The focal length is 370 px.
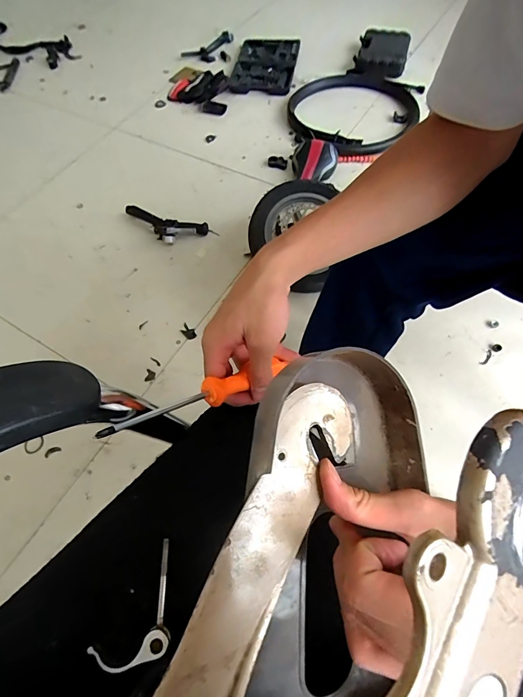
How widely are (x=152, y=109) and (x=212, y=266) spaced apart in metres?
0.86

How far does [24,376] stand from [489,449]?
0.719ft

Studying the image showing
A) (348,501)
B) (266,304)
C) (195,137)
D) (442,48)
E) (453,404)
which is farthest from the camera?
(442,48)

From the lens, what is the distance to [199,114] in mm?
1406

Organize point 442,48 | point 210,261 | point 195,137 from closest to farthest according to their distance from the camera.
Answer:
point 210,261 < point 195,137 < point 442,48

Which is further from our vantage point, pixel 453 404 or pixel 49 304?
pixel 49 304

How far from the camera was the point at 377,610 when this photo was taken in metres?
0.17

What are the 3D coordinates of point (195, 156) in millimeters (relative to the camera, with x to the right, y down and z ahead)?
(-228, -662, 1292)

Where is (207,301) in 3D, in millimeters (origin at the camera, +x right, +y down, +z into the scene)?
(-145, -125, 1005)

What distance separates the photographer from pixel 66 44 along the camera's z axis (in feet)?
5.58

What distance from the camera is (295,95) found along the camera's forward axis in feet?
4.52

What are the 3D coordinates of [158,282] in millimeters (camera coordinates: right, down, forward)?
(-290, -185, 1053)

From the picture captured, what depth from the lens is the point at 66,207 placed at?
1211 mm

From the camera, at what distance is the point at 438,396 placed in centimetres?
82.6

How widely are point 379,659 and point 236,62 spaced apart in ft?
6.19

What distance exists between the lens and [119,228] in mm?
1162

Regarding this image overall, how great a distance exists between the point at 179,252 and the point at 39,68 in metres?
1.28

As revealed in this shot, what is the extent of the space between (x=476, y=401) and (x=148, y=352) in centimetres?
76.6

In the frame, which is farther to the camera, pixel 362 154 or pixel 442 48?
pixel 442 48

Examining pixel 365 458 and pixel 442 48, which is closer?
pixel 365 458

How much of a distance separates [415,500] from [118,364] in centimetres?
83.4

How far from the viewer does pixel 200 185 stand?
3.947ft

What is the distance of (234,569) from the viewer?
19.4 centimetres
